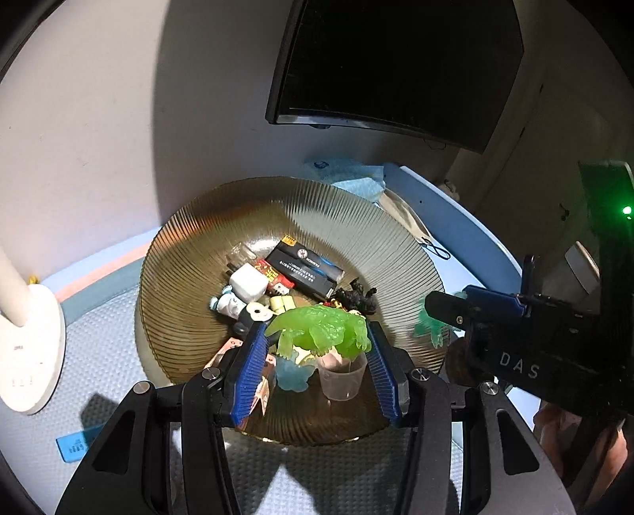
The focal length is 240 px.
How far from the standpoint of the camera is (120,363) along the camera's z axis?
15.1 cm

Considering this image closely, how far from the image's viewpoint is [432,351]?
18.1cm

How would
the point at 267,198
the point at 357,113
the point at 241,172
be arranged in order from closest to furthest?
1. the point at 357,113
2. the point at 267,198
3. the point at 241,172

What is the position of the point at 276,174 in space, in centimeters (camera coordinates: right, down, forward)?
(-6.0, -14.2, 36.3)

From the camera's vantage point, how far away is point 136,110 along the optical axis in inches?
6.25

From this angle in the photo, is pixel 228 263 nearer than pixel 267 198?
Yes

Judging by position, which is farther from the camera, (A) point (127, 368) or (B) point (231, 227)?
(B) point (231, 227)

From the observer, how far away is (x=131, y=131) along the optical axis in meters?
0.17

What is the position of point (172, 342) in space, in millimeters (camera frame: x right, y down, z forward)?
(-101, 55, 146)

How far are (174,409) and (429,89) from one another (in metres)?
0.43

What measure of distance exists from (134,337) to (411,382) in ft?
0.73

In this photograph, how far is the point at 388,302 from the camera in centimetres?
26.7

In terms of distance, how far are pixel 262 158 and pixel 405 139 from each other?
0.41m

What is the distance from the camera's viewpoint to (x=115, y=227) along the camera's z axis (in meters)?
0.22

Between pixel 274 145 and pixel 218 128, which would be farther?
pixel 274 145

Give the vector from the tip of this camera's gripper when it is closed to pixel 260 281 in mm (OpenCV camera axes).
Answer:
(-51, -19, 94)

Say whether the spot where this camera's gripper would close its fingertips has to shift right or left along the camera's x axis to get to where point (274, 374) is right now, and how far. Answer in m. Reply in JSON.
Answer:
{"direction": "left", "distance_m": 0.030}

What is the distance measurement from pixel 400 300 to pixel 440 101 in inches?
13.54

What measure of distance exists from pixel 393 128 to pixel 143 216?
35.1cm

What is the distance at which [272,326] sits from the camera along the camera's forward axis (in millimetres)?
114

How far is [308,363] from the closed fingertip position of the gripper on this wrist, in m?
0.07

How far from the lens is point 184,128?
21.3 centimetres

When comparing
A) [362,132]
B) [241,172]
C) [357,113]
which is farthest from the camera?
[362,132]

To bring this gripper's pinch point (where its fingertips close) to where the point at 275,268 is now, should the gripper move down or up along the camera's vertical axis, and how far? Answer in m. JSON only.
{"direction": "up", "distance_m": 0.030}

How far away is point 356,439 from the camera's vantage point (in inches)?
4.56

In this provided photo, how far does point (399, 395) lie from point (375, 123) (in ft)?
0.95

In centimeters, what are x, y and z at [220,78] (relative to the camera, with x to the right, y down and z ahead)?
(-10.3, -20.5, 19.6)
